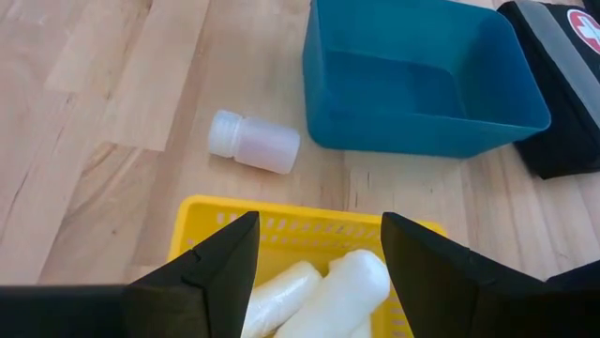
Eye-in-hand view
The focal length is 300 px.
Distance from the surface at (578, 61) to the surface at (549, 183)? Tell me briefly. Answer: It comes to 11.5cm.
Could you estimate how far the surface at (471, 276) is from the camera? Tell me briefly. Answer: 6.3cm.
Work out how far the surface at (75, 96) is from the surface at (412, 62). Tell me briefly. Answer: 30.4cm
